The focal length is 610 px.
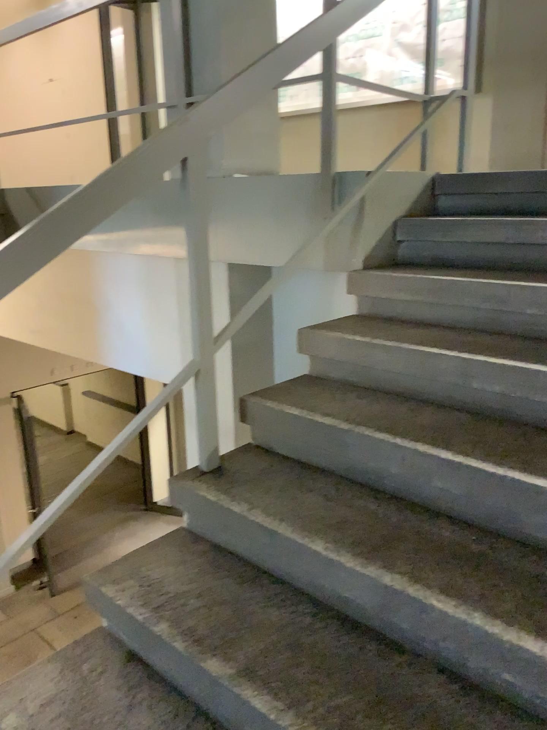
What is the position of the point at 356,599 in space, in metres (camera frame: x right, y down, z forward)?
(0.18, 0.52, 1.30)

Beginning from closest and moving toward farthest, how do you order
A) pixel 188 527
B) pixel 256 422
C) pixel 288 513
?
pixel 288 513
pixel 188 527
pixel 256 422

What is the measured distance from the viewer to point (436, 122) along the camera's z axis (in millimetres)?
2486

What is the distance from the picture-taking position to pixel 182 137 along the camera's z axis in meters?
1.45

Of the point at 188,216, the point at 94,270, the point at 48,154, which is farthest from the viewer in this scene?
the point at 94,270

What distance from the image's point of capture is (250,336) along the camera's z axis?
9.59ft

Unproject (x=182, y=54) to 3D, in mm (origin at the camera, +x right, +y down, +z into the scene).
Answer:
(-386, -1298, 2598)

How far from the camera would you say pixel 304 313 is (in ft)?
9.28

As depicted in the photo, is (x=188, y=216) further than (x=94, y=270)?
No

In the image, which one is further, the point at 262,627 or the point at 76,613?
the point at 76,613

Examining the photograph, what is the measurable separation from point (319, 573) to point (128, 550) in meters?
0.60

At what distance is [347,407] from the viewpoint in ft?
5.71

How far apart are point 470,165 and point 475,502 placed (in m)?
1.67

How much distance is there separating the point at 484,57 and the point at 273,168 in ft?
3.15

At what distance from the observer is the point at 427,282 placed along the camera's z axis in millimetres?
1948

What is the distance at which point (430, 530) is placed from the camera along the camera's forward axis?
4.54 feet

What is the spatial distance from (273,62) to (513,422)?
1158 millimetres

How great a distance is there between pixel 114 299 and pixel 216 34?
1872mm

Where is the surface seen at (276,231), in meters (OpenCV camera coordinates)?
(0.02, -0.51, 2.45)

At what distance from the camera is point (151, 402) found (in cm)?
161

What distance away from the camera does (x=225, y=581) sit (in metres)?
1.49

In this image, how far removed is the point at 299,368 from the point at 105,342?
1.63 meters
